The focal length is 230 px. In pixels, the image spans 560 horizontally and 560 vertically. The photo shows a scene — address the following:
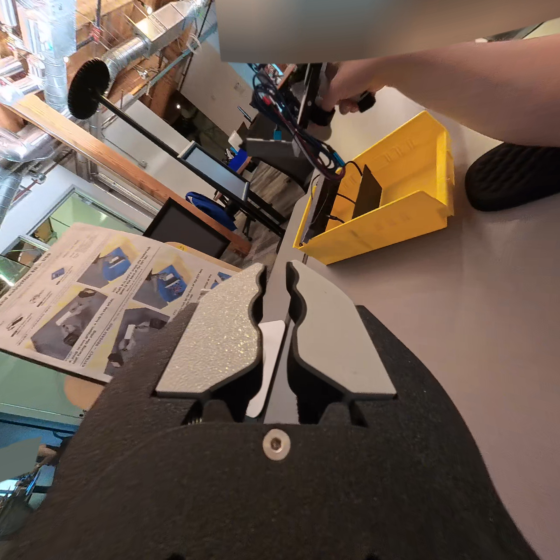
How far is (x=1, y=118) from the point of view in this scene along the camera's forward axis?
2421 mm

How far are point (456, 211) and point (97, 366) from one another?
0.654m

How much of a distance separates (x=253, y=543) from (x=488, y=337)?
1.118ft

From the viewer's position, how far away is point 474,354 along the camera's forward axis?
27.4 centimetres

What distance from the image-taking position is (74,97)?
1483mm

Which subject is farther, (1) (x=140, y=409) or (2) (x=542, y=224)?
(2) (x=542, y=224)

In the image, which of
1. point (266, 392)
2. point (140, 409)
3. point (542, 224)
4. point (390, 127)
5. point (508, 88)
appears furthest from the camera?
point (390, 127)

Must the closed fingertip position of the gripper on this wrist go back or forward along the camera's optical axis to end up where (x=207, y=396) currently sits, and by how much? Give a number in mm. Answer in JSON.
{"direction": "back", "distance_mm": 82}

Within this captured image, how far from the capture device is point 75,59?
125.74 inches

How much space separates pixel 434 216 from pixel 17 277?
5185 mm

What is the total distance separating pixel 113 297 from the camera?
0.452 metres

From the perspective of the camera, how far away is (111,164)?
8.444 feet

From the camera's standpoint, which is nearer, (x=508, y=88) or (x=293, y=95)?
(x=508, y=88)

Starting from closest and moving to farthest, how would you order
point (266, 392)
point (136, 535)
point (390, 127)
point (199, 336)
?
point (136, 535), point (199, 336), point (266, 392), point (390, 127)

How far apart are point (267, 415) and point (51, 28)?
3383 mm

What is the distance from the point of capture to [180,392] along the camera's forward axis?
0.063 metres

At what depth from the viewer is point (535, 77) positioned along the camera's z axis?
0.801 ft

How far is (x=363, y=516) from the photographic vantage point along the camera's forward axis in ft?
0.133

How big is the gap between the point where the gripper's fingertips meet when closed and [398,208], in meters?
0.310

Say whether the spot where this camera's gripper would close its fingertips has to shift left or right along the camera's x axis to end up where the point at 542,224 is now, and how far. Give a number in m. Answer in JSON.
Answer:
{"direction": "right", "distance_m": 0.323}

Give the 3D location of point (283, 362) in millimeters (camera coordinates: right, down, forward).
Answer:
(9, 184, 522)

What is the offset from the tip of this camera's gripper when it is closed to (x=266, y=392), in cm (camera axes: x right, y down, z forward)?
(-2.8, 25.2, 36.4)

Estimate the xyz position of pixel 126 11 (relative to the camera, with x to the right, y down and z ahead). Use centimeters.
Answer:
(-249.7, -436.6, 382.1)

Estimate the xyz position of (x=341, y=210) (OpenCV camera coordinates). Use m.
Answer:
(0.165, -0.186, 0.627)

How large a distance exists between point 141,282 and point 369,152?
1.817 ft

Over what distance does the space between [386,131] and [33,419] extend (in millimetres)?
7627

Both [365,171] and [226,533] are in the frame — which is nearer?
[226,533]
